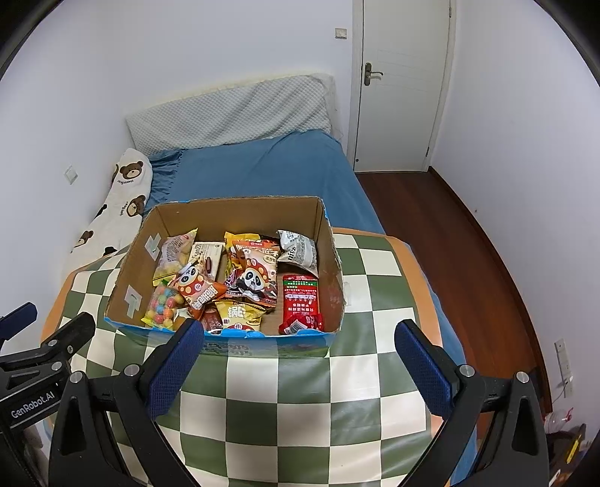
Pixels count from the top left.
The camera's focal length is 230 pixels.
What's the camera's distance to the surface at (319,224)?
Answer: 44 cm or so.
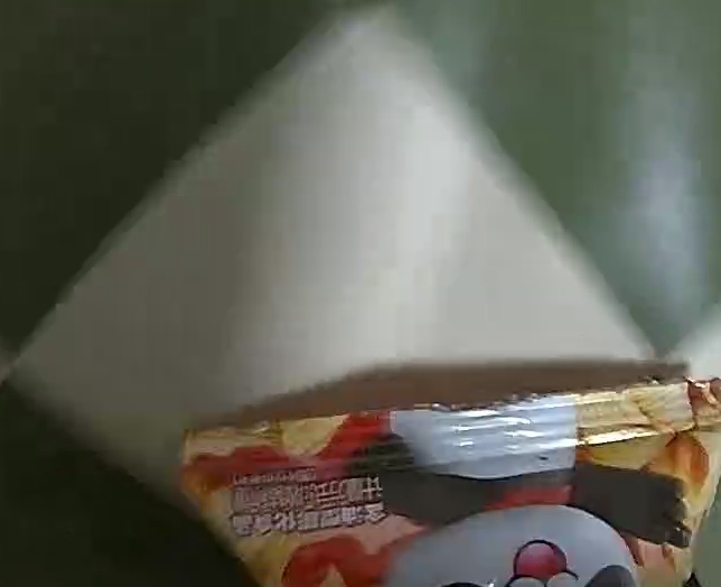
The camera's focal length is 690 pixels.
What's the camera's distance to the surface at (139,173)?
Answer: 11 cm or so.
